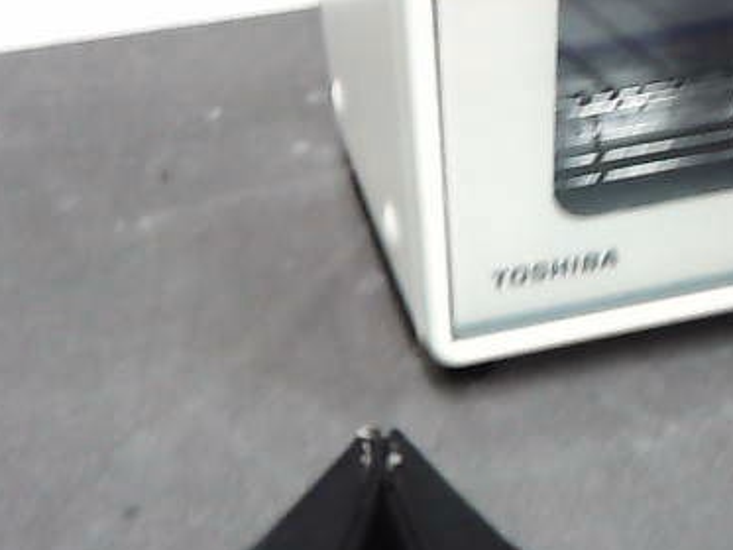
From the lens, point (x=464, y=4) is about 22.7 centimetres away.
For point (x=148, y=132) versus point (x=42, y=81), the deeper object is point (x=42, y=81).
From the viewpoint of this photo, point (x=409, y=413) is 30.4 centimetres away.
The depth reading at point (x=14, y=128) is 55.9 centimetres.
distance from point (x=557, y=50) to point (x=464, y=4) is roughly 3.0 centimetres
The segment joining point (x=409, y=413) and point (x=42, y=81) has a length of 44.0 centimetres.
